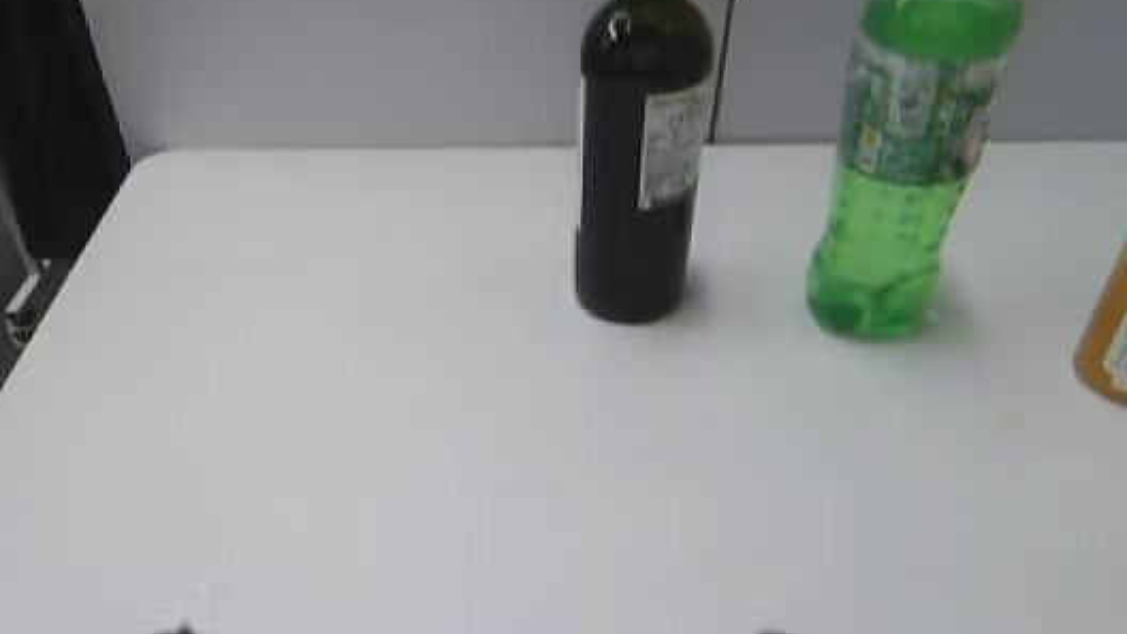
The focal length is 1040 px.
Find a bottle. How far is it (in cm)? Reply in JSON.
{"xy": [944, 13], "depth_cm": 42.7}
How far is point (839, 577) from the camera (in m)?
0.43
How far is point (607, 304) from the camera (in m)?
0.56
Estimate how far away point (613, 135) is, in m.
0.49
